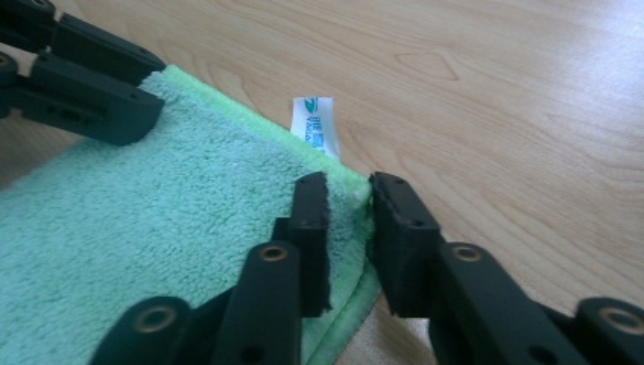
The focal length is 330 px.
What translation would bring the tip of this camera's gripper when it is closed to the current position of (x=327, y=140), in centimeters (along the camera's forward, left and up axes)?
(1.2, 0.7, 2.2)

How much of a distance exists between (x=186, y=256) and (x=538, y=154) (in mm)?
126

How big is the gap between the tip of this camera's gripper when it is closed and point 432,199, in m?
0.030

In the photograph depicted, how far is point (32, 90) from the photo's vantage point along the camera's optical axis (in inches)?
4.21

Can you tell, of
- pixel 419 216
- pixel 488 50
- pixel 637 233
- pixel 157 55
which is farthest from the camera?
pixel 157 55

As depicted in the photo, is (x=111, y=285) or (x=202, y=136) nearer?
(x=111, y=285)

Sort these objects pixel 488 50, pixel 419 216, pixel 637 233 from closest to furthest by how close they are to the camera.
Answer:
pixel 419 216 → pixel 637 233 → pixel 488 50

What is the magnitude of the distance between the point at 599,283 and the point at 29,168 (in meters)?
0.216

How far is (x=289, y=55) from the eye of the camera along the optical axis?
0.164 m

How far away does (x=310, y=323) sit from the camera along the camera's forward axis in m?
0.079

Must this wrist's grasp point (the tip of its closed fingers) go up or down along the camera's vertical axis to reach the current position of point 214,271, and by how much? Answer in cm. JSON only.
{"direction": "down", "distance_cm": 1.8}

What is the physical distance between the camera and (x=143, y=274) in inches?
3.56

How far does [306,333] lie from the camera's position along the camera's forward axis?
0.078 m

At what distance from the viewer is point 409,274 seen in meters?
0.070

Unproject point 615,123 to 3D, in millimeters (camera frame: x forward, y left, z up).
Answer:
(126, -113, 22)

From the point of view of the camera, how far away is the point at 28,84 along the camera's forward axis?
10.7 cm

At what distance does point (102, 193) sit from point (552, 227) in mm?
145

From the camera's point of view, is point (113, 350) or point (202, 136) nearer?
point (113, 350)

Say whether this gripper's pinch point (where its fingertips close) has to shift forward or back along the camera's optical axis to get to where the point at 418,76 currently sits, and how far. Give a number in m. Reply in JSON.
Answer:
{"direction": "forward", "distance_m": 0.036}

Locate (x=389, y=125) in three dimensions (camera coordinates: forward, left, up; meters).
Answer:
(0.135, -0.028, 0.023)

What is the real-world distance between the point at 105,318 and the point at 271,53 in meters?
0.132

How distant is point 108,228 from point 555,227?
140 millimetres

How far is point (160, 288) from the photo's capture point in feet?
0.290

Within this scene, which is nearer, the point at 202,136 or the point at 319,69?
the point at 202,136

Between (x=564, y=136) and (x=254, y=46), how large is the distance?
0.476ft

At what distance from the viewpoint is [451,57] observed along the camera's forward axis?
15.3 cm

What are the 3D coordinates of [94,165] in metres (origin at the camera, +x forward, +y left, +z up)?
(0.113, 0.078, 0.006)
